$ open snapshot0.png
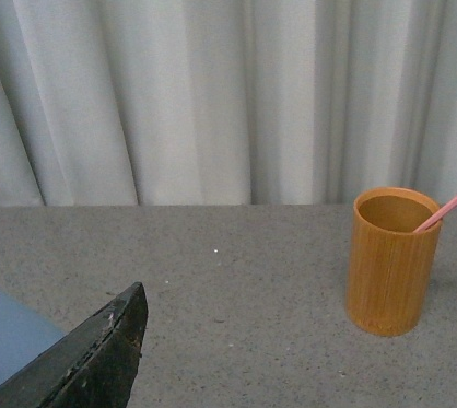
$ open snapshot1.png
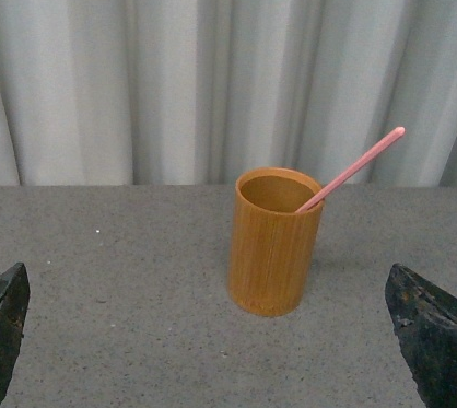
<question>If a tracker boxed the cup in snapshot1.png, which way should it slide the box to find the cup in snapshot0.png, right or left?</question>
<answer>right</answer>
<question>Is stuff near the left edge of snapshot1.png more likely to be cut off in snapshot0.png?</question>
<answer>no</answer>
